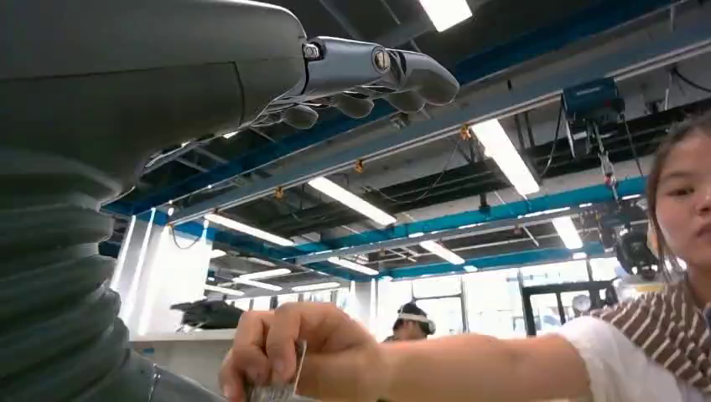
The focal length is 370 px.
Check if the point at (448,62) is closer to camera than the point at (215,311). Answer yes or no. Answer: no
does the camera sit more than 59 inches from the point at (215,306)
Answer yes or no. Answer: no
Not the pixel distance, the real one: how far is the point at (215,311) from the point at (448,62)? Answer: 90.1 inches
